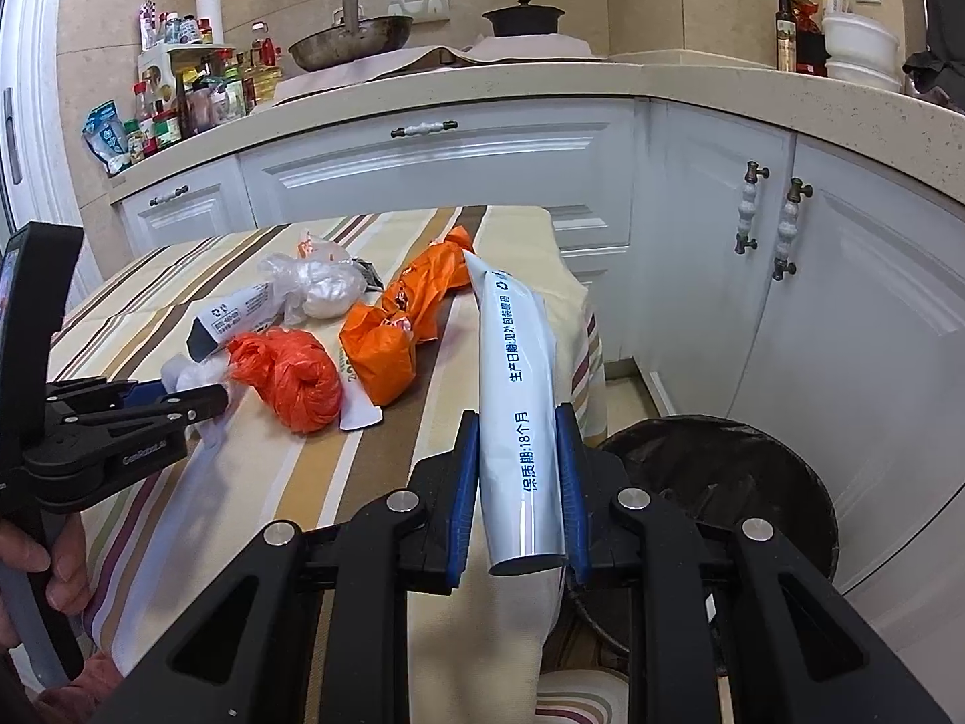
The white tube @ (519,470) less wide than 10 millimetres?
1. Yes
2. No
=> 2
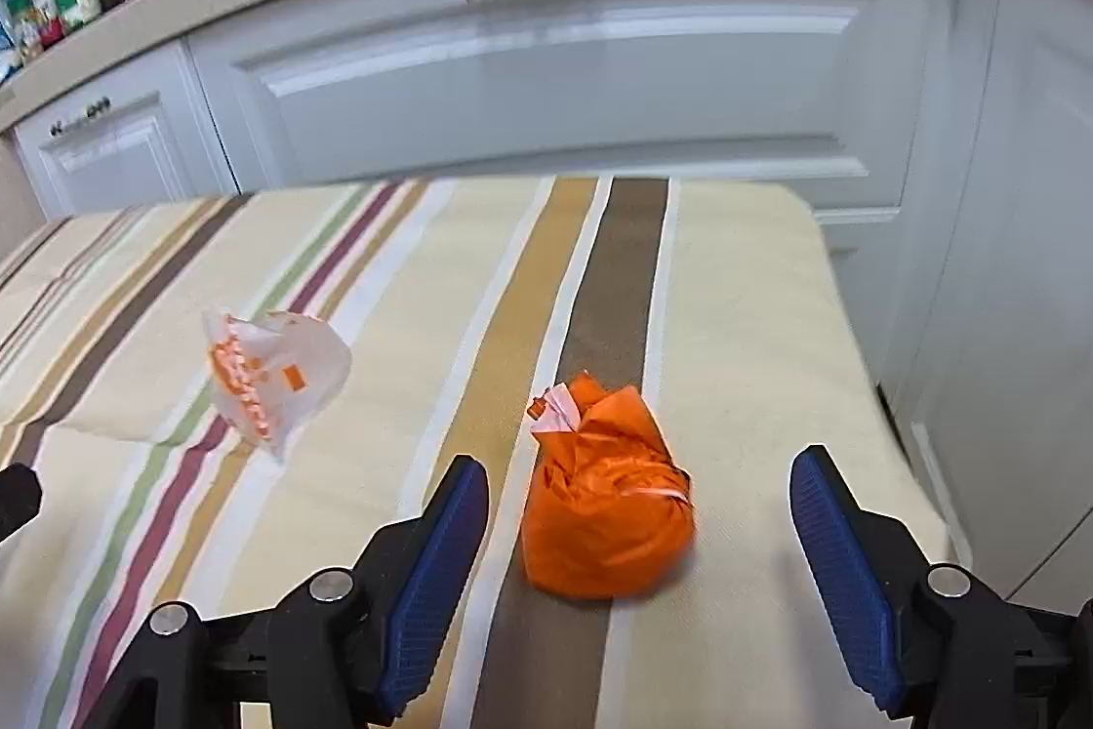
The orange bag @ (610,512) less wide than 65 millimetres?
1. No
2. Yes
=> 2
